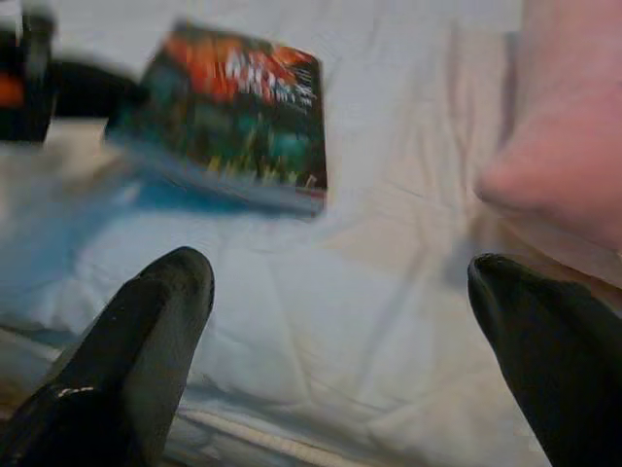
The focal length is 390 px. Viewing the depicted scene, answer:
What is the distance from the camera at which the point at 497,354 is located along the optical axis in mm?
93

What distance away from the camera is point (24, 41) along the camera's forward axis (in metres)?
0.208

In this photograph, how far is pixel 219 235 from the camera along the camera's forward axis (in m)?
0.271

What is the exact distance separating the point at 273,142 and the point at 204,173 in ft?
0.184

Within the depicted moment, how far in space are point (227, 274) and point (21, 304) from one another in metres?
0.143

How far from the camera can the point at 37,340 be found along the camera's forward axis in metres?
0.283

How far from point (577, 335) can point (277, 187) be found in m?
0.226

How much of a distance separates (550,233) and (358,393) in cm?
14.0

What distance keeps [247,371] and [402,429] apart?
99 mm

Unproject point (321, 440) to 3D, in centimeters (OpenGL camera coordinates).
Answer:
(0.7, -13.4, -25.4)

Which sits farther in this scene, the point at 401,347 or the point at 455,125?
the point at 455,125

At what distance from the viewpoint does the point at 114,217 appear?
0.908 feet

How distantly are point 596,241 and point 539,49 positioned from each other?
0.544 ft

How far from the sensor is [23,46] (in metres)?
0.208

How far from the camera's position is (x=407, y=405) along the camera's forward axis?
0.765 feet

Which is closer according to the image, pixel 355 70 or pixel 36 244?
pixel 36 244

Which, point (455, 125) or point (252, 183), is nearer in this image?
point (252, 183)

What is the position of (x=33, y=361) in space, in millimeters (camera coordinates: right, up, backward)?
(-209, -98, -297)

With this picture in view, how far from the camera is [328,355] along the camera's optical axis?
242 millimetres

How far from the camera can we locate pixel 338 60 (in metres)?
0.415

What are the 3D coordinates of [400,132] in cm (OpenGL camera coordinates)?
(8.0, 8.7, -34.7)
